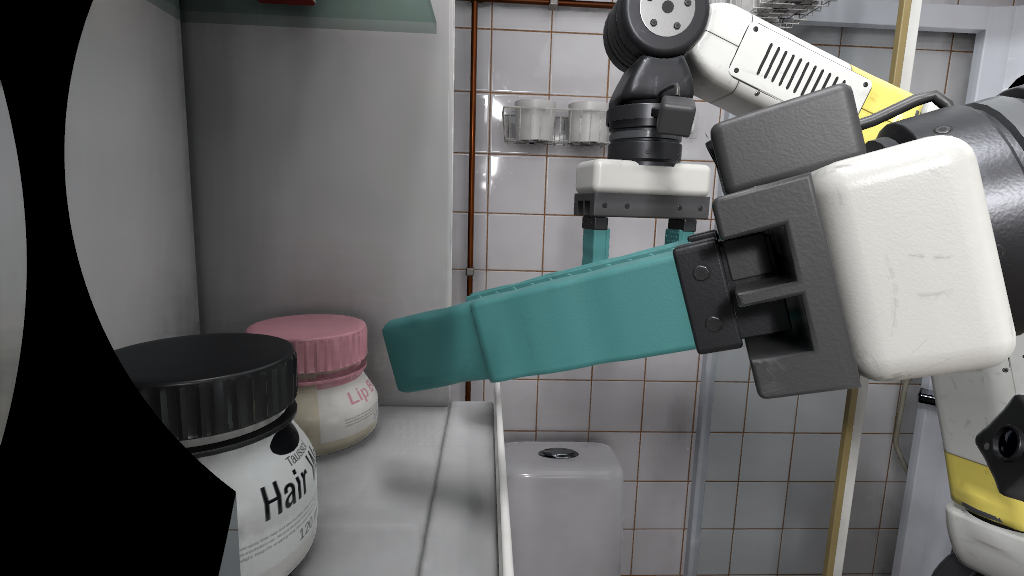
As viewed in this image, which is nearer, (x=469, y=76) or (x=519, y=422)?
(x=469, y=76)

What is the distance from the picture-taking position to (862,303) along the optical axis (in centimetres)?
10.6

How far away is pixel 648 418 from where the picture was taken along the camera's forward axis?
59.25 inches

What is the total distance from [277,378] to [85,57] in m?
0.144

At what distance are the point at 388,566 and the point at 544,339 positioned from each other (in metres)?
0.083

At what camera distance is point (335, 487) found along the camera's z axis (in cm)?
19.7

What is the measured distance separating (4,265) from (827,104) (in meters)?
0.240

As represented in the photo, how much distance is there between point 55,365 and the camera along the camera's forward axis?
0.016 meters

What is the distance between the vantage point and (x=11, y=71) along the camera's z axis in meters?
0.014

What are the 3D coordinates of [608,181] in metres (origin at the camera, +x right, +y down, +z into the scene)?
(0.080, -0.089, 0.432)

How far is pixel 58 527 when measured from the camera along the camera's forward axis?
0.052 feet

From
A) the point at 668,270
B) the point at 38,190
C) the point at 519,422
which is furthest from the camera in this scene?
the point at 519,422

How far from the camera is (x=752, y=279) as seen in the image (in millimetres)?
126

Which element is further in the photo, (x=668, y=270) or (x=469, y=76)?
(x=469, y=76)

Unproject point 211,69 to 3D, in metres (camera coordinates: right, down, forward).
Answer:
(-0.142, -0.104, 0.246)

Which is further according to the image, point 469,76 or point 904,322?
point 469,76

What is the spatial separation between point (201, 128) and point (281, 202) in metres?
0.050

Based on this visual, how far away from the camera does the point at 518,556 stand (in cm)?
132.0

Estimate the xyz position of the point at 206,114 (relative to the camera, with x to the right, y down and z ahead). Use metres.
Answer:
(-0.147, -0.083, 0.249)

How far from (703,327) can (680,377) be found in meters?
1.450

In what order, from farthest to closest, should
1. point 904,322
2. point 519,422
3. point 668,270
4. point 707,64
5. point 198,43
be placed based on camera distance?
point 519,422 > point 707,64 > point 198,43 > point 668,270 > point 904,322

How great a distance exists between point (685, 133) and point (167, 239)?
1.075ft

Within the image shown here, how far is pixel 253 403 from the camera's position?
0.445ft
